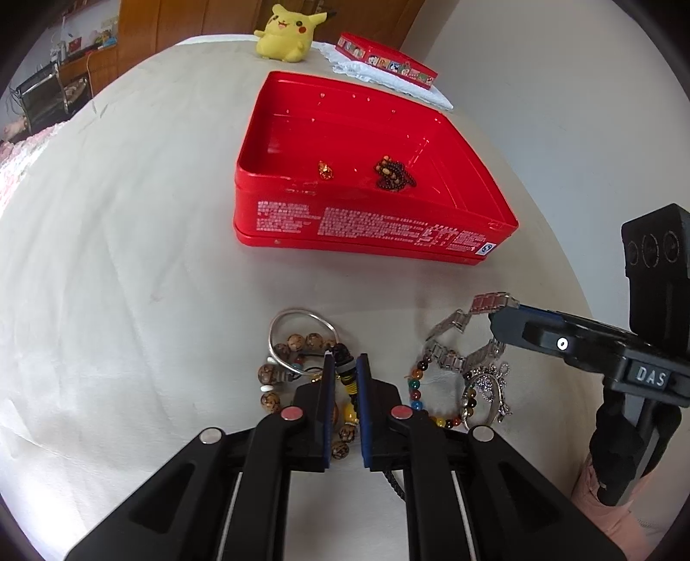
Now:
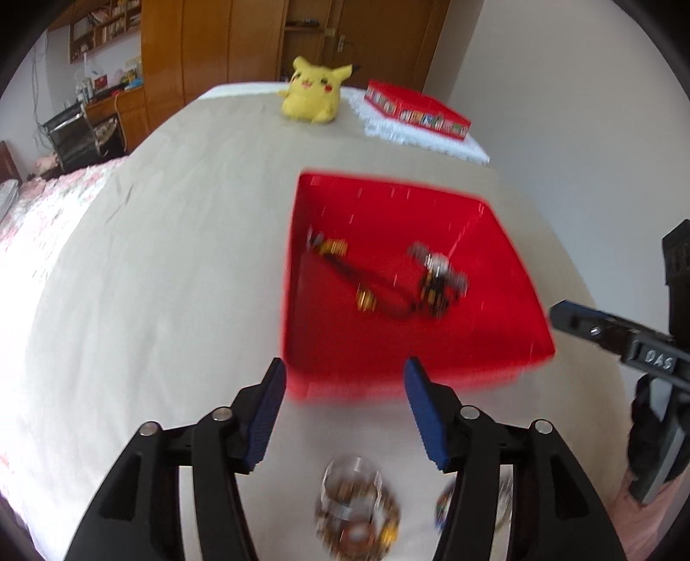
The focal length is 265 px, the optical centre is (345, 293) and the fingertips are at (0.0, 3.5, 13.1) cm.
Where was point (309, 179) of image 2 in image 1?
[276, 76]
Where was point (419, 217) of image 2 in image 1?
[379, 122]
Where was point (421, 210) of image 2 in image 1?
[383, 116]
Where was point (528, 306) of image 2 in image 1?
[487, 188]
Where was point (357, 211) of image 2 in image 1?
[320, 110]
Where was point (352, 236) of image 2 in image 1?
[315, 128]
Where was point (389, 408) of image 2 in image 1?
[343, 259]
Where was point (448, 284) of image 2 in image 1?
[407, 172]
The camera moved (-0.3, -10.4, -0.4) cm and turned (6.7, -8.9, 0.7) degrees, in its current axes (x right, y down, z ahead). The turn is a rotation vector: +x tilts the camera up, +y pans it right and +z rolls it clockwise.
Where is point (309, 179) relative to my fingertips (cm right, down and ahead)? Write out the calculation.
In image 1: (276, 76)
Lens distortion: too large to triangulate
Depth by eye ≈ 27.4 cm
Right of the camera ≈ -4.0 cm
Down from the camera ≈ -12.7 cm
From the fingertips = (right, down, depth) − fingertips = (-4.0, -12.7, 27.4) − (0.0, 3.5, 13.1) = (-4.0, -16.2, 14.3) cm
Is that point where the fingertips would close? no
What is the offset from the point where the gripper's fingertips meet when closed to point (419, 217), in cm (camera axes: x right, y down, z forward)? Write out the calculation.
In image 1: (379, 122)
Lens distortion: too large to triangulate
Depth by eye ≈ 33.3 cm
Right of the camera ≈ 9.8 cm
Down from the camera ≈ -10.1 cm
From the fingertips = (right, down, depth) − fingertips = (9.8, -10.1, 33.3) − (0.0, 3.5, 13.1) = (9.8, -13.6, 20.2) cm
Is that point where the fingertips would close? no
